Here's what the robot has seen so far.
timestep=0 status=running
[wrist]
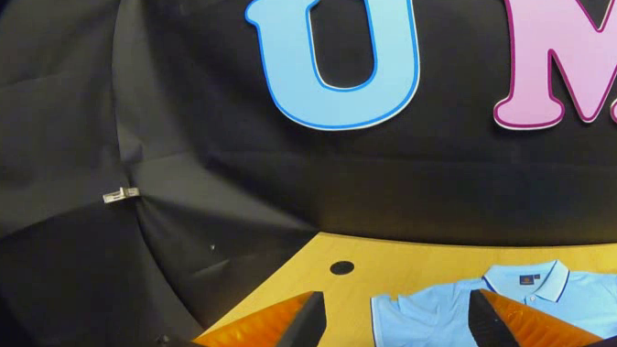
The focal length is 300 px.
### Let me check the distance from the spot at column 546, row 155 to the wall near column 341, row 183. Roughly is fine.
A string stretched from the spot at column 546, row 155 to the wall near column 341, row 183 would measure 38 cm.

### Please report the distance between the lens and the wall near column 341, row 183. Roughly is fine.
Seen from the camera, the wall near column 341, row 183 lies at a depth of 58 cm.

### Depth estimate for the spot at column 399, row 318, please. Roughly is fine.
The depth at the spot at column 399, row 318 is 41 cm.

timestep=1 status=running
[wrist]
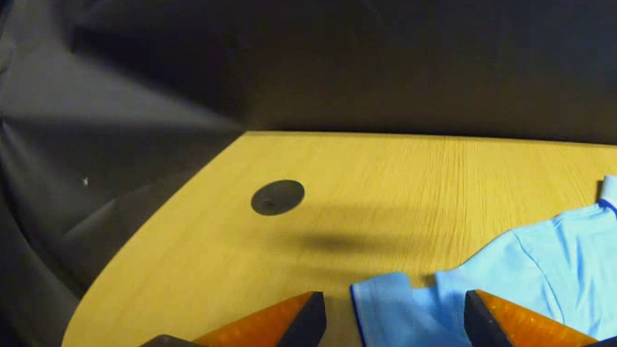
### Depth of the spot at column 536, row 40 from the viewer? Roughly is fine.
Measured from the camera, the spot at column 536, row 40 is 15 cm away.

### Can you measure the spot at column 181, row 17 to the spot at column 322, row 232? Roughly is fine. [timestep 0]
The vector from the spot at column 181, row 17 to the spot at column 322, row 232 has a length of 72 cm.

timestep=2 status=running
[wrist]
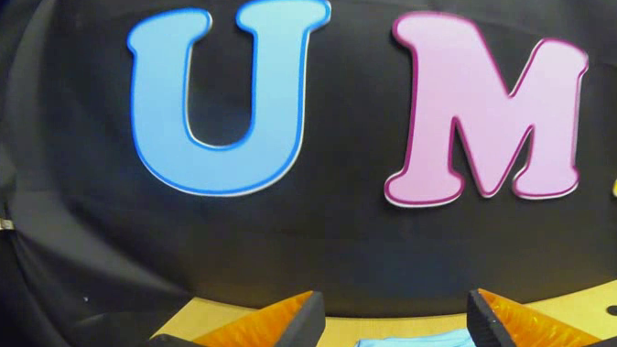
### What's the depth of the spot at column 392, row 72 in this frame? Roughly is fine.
Along the camera's viewing axis, the spot at column 392, row 72 is 35 cm out.

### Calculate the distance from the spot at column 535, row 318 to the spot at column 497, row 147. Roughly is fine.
Taking depth into account, the spot at column 535, row 318 and the spot at column 497, row 147 are 34 cm apart.

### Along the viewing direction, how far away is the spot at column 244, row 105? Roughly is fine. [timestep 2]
The spot at column 244, row 105 sits 39 cm from the camera.

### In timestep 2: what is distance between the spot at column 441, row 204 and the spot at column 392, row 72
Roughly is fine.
The spot at column 441, row 204 and the spot at column 392, row 72 sit about 22 cm from each other.

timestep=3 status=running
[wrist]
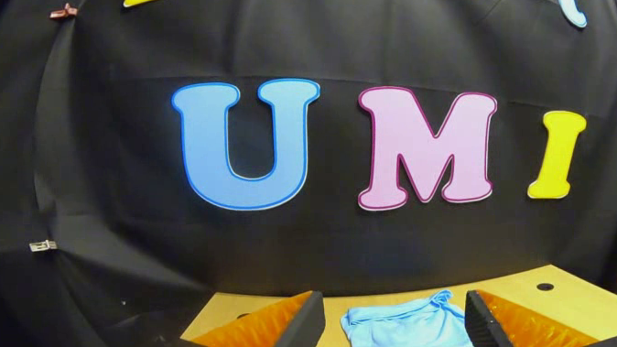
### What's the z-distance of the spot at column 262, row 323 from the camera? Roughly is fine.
The estimated depth of the spot at column 262, row 323 from the camera is 11 cm.

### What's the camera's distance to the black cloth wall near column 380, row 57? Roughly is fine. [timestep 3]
From the lens, the black cloth wall near column 380, row 57 is about 60 cm away.

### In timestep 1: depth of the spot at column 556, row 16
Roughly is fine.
Seen from the camera, the spot at column 556, row 16 lies at a depth of 13 cm.

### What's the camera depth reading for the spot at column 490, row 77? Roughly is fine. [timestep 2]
The spot at column 490, row 77 appears at a camera distance of 33 cm.

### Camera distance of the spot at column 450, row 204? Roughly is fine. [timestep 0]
Seen from the camera, the spot at column 450, row 204 lies at a depth of 50 cm.

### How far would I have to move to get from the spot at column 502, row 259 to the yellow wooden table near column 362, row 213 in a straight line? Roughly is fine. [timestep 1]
The distance from the spot at column 502, row 259 to the yellow wooden table near column 362, row 213 is 10 cm.

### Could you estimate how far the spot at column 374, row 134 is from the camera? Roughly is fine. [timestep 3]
The depth at the spot at column 374, row 134 is 62 cm.

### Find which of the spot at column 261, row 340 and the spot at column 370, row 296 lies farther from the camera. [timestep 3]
As for the spot at column 261, row 340 and the spot at column 370, row 296, the farther away is the spot at column 370, row 296.

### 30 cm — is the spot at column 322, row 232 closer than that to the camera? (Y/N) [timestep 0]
N

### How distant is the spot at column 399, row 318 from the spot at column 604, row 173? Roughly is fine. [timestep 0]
Going straight from the spot at column 604, row 173 to the spot at column 399, row 318 covers 45 cm.

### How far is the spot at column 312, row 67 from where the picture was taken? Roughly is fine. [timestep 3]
Along the camera's viewing axis, the spot at column 312, row 67 is 61 cm out.

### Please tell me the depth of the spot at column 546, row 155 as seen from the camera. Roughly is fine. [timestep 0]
The spot at column 546, row 155 has a depth from the camera of 35 cm.

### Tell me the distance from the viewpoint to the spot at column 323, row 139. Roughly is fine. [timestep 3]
The spot at column 323, row 139 has a depth from the camera of 63 cm.

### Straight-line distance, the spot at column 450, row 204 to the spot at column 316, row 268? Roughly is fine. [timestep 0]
From the spot at column 450, row 204 to the spot at column 316, row 268 it is 32 cm.

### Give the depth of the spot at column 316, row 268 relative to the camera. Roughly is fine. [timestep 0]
The camera is separated from the spot at column 316, row 268 by 61 cm.

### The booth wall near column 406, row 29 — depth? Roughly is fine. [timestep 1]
The estimated depth of the booth wall near column 406, row 29 from the camera is 19 cm.

